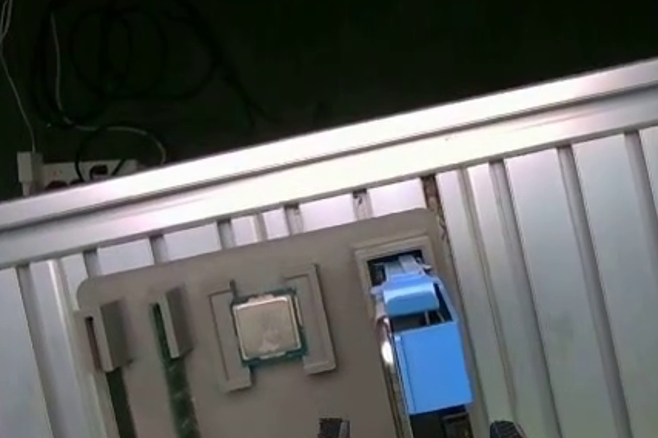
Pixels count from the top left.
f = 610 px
> Please give distance of the grey fixture plate seen at (x=347, y=245) from the square processor chip seen at (x=265, y=327).
6.3 cm.
> Please give distance of the green memory stick seen at (x=177, y=409) from the disk seen at (x=426, y=361).
18.8 cm.
> How far away from the viewer does the green memory stick sit?
32.1 cm.
> the square processor chip, width
3.6 cm.
